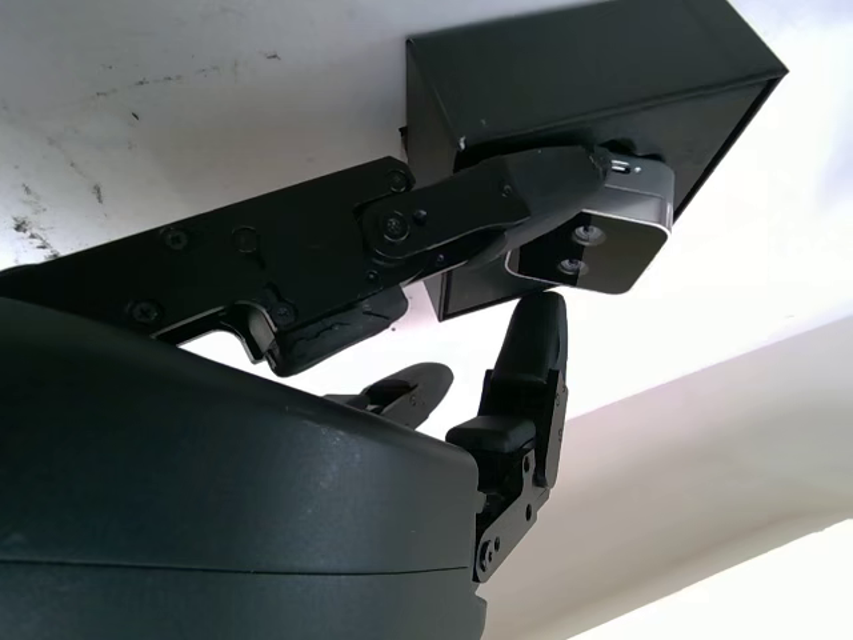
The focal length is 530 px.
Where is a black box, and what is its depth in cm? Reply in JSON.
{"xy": [647, 79], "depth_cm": 12.0}
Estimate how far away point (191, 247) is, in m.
0.078
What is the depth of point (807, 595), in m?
0.818
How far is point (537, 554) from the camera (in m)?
0.937
